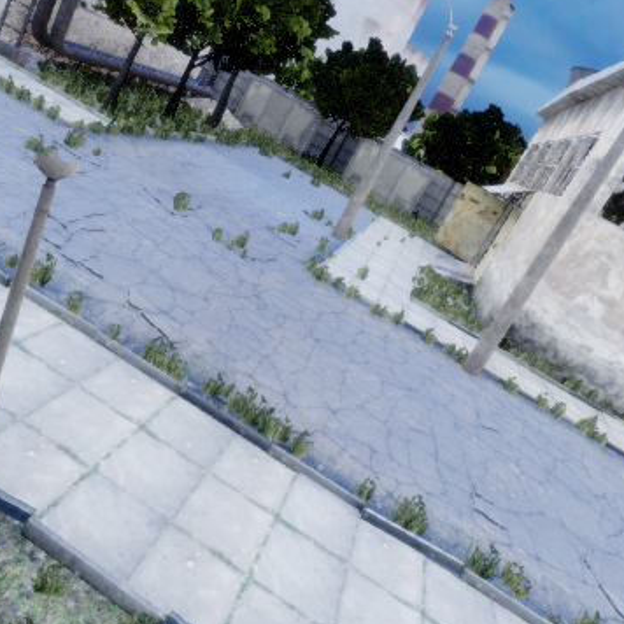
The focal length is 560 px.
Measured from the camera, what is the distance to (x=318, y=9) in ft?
90.2

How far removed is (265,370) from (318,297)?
16.7ft

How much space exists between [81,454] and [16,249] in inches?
181

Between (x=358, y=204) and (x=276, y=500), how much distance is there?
15.7 metres

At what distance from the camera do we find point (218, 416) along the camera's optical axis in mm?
8122

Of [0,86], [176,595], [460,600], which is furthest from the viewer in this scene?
[0,86]

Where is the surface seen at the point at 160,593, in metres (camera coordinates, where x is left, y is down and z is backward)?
(1.39, 2.53, -5.54)

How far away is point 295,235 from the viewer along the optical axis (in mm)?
19030

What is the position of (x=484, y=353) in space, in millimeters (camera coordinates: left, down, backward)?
(-4620, 1002, -15271)

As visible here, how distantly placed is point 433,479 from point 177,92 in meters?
21.8

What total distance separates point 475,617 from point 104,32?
98.2ft

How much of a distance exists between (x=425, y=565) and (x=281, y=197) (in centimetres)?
1819

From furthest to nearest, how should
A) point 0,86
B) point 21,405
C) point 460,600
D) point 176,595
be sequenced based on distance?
point 0,86, point 460,600, point 21,405, point 176,595

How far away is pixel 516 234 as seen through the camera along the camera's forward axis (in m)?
23.2

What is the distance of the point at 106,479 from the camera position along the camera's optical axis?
245 inches

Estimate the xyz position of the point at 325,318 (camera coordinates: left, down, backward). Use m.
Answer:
(-0.32, 0.06, -13.76)

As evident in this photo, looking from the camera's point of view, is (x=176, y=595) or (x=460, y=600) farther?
(x=460, y=600)

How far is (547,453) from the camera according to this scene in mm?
13387

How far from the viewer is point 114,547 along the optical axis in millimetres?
5654

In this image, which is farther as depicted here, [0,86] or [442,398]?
[0,86]

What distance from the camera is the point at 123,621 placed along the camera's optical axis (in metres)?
5.15

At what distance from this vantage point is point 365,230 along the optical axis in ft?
87.4

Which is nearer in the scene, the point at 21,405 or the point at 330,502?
the point at 21,405
